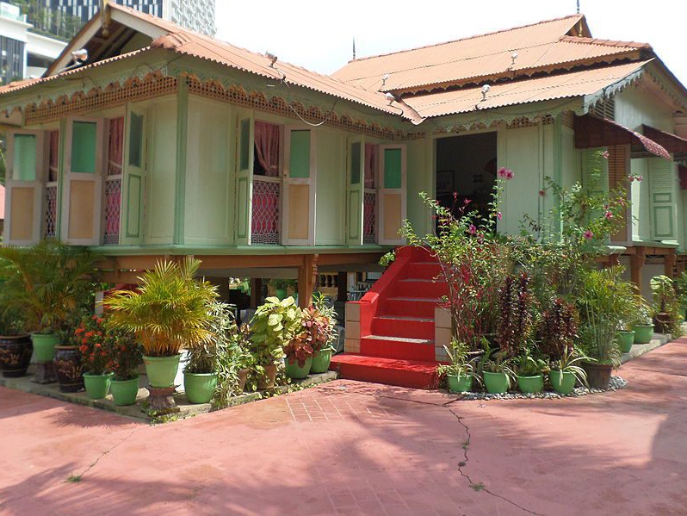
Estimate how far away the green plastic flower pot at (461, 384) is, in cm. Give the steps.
Edges: (447, 382), (472, 382)
Physical size ≈ 30.8 cm
Size in pixels = 472 - 447 = 25 px
Focal length ≈ 650 px
Distance from the camera = focal length × physical size / size in pixels = 650 × 30.8 / 25 = 800.8 cm
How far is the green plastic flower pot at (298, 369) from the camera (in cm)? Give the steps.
Edges: (285, 367), (310, 367)
Physical size ≈ 32.8 cm
Size in pixels = 310 - 285 = 25 px
Distance from the camera = focal length × physical size / size in pixels = 650 × 32.8 / 25 = 852.8 cm
